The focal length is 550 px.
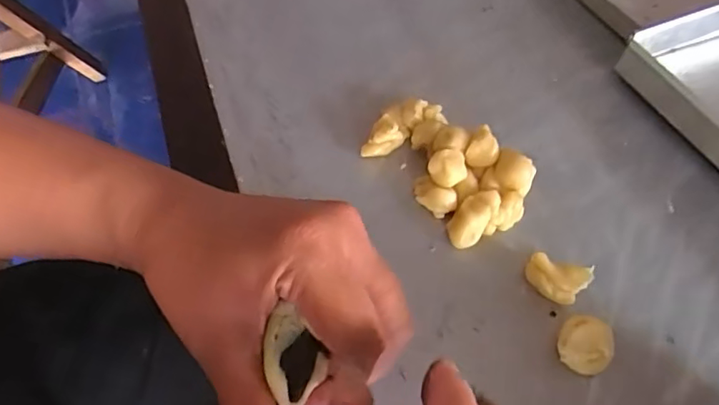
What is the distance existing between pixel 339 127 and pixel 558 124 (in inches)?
5.79

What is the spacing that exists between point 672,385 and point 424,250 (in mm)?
139

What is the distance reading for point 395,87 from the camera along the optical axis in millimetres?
375

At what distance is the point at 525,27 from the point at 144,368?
1.229ft

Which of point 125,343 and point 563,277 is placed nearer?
point 563,277

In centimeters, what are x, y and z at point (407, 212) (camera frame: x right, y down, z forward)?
(2.8, 0.6, 32.4)

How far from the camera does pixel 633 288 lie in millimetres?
299

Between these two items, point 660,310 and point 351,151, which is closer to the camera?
point 660,310

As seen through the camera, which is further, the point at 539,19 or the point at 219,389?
the point at 539,19

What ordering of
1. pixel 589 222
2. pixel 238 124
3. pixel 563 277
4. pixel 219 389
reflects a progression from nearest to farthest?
1. pixel 219 389
2. pixel 563 277
3. pixel 589 222
4. pixel 238 124

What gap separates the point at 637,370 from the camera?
272 mm

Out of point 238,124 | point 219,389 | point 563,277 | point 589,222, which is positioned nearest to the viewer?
point 219,389

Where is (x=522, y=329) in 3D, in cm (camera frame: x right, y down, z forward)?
(8.5, 6.6, 28.6)

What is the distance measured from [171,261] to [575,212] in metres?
0.230

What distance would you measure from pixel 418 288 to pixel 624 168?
158 mm

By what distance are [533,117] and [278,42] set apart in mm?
191

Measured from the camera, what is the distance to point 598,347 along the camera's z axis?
0.857 ft

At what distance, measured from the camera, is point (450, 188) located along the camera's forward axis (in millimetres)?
311

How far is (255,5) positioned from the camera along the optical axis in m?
0.430

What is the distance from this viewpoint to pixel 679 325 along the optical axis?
28.5cm

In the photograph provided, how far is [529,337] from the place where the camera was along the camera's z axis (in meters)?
0.283

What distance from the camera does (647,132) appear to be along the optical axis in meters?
0.361

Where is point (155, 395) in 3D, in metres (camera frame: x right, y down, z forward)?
(-0.140, 0.132, 0.377)
